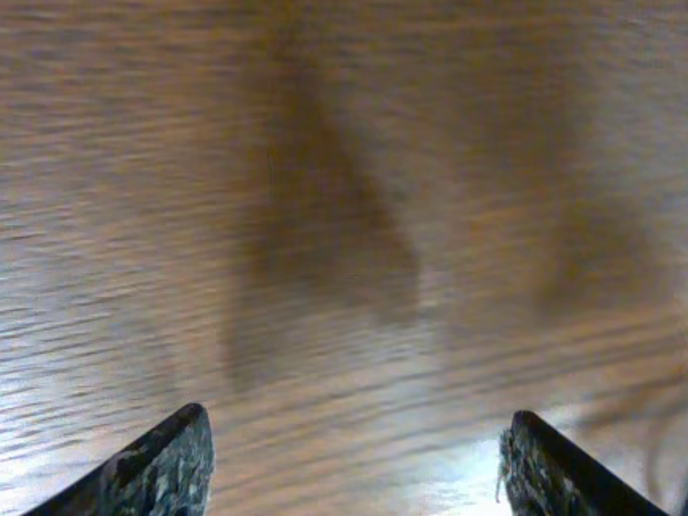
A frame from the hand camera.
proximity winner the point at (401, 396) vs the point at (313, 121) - The point at (313, 121)
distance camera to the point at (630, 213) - 109 mm
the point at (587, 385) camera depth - 127 mm
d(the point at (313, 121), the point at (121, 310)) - 49 mm
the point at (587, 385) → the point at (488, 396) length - 27 mm
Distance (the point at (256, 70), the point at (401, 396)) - 75 mm
